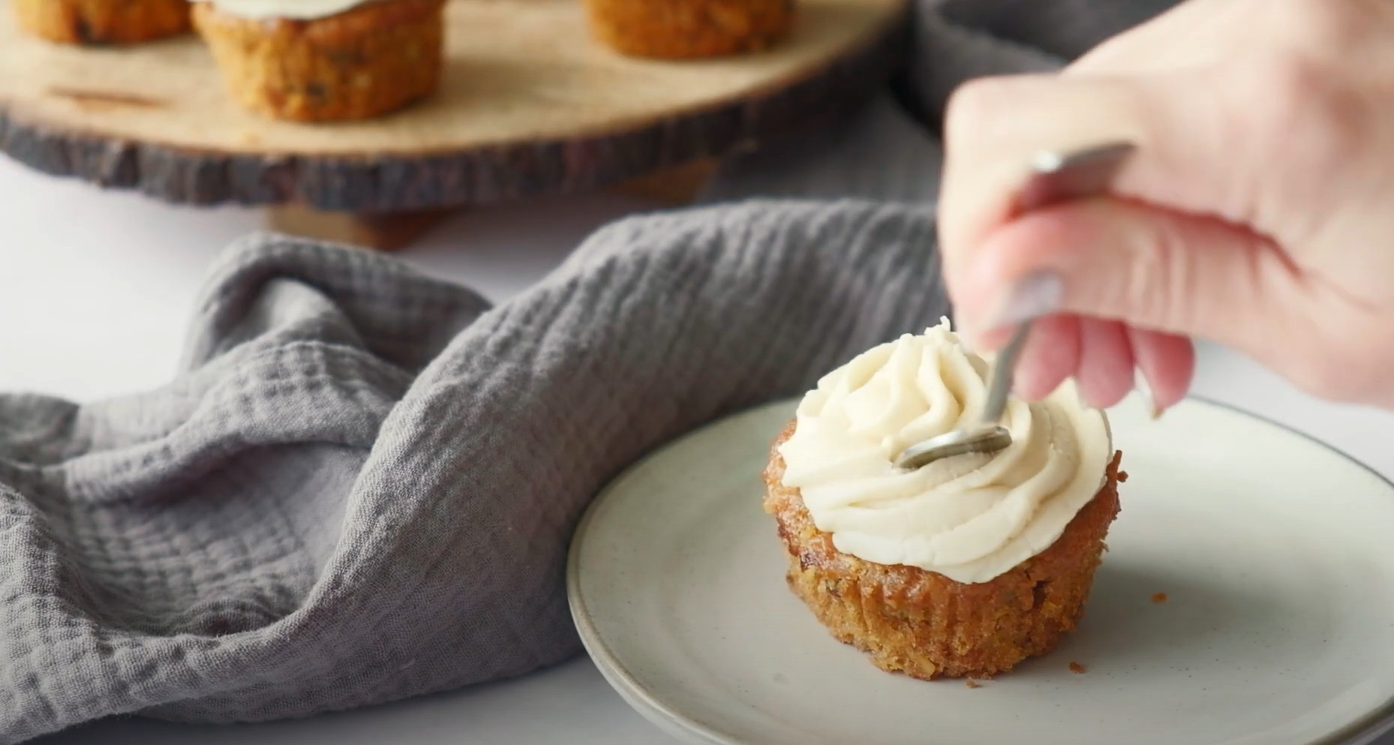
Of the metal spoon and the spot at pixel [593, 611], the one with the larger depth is the spot at pixel [593, 611].
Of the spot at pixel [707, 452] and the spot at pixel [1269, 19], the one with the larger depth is the spot at pixel [707, 452].
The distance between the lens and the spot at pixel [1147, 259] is 54.2 cm.
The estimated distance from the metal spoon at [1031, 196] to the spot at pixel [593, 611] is 20.9 cm.
